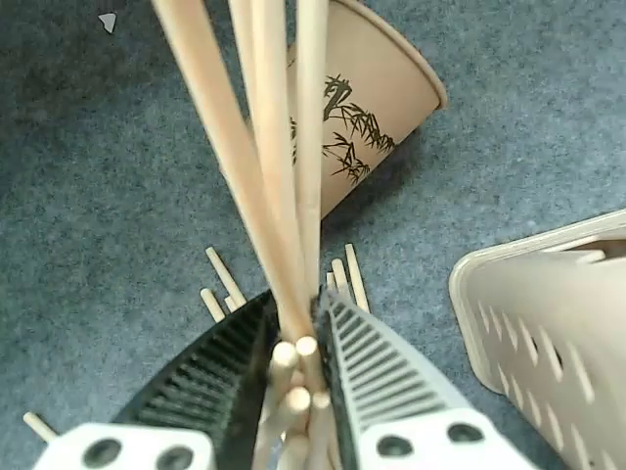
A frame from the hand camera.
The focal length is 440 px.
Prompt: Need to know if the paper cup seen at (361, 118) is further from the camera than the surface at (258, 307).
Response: Yep

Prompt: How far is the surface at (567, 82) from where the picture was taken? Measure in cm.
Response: 23 centimetres

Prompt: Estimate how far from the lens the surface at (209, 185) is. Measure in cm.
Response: 25 centimetres

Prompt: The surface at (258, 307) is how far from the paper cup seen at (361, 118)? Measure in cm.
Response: 10 centimetres

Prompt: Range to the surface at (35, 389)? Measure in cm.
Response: 25 centimetres

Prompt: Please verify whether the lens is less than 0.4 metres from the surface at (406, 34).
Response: Yep

